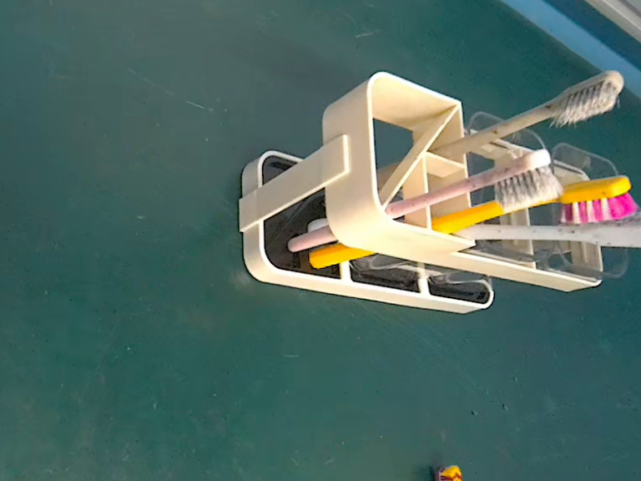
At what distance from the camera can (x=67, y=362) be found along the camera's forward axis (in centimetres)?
27.0

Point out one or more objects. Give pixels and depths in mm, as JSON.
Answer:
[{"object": "yellow toothbrush", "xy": [477, 215], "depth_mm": 294}]

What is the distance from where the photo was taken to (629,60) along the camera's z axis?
2.473ft

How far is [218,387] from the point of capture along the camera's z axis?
328 millimetres

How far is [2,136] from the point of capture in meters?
0.274

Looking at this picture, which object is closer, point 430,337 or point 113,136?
point 113,136

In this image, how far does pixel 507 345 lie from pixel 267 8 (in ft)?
1.054

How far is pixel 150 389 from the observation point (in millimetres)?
299

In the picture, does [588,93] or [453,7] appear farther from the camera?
[453,7]

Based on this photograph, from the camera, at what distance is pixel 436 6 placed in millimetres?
574

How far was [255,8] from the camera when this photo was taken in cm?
42.3

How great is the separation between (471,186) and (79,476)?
0.226 metres

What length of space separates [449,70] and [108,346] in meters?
0.403

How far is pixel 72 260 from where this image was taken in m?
0.285

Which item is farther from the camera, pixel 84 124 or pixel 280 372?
pixel 280 372

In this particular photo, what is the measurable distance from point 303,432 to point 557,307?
1.032 ft

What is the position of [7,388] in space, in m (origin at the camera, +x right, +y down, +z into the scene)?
(-0.155, 0.070, 0.246)

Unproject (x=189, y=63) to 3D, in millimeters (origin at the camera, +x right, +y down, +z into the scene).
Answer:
(-89, -109, 372)
